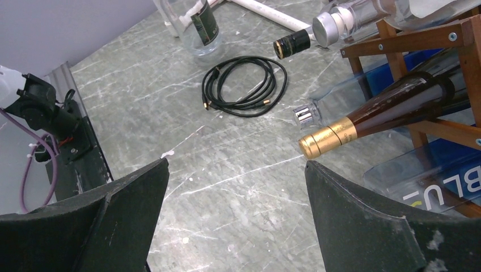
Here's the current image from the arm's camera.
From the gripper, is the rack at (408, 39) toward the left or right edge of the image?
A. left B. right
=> B.
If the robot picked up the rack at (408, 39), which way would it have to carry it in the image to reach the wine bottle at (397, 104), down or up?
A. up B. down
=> B.
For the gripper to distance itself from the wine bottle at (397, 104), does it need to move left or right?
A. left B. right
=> A.
